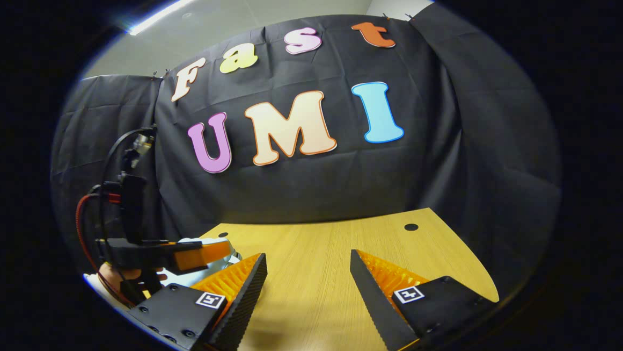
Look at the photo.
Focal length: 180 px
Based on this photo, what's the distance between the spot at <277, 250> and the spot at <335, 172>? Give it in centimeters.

They're about 42 cm apart.

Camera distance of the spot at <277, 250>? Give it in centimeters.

Its depth is about 57 cm.

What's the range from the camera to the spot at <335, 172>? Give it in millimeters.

690 mm or so.

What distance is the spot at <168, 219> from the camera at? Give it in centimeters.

Close to 83 cm.

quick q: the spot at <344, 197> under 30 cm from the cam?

No.

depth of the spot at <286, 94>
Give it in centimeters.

Somewhere near 68 cm.

